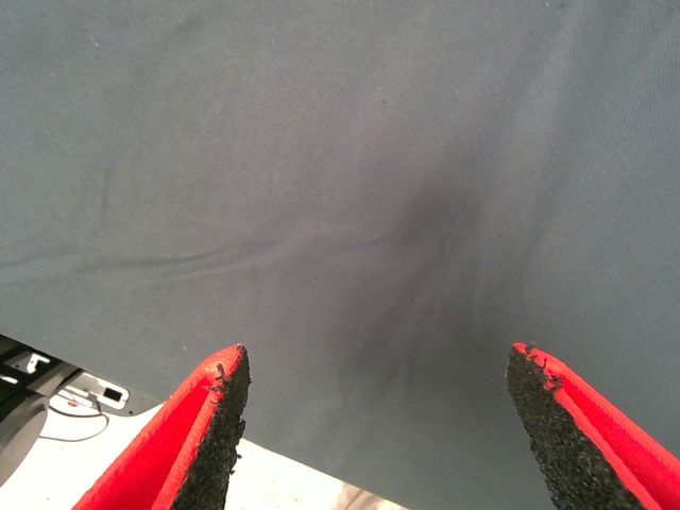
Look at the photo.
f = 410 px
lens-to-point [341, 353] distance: 215 mm
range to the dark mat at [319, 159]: 179 mm
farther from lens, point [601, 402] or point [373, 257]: Point [373, 257]
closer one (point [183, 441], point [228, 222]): Point [183, 441]
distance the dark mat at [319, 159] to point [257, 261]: 57 mm
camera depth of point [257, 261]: 197 mm
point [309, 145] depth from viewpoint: 177 mm
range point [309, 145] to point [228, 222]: 52 mm
